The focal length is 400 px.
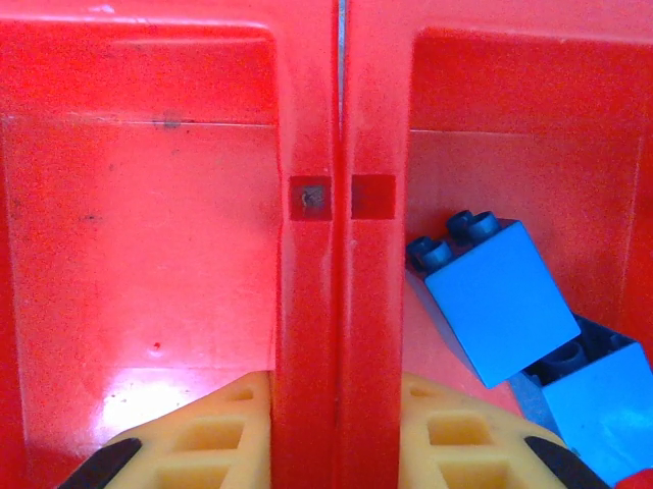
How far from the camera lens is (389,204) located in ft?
0.198

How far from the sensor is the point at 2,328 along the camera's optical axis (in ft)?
0.383

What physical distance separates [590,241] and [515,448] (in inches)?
3.72

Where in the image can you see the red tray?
[144,235]

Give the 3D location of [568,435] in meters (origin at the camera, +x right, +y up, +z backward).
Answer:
(0.062, -0.049, -0.101)

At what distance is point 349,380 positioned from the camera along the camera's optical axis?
62 mm

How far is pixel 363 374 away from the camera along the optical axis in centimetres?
6.3

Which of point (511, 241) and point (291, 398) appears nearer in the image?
point (291, 398)

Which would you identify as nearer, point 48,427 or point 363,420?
point 363,420

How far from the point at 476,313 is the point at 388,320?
0.043 metres

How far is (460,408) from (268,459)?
0.035 meters

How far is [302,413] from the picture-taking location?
0.063 meters

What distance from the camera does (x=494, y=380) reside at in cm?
9.7

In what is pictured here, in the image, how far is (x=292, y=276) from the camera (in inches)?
2.41

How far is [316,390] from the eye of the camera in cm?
6.3

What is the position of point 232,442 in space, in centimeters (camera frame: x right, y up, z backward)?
(-1.7, -3.5, -6.9)

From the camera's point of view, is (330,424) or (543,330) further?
(543,330)
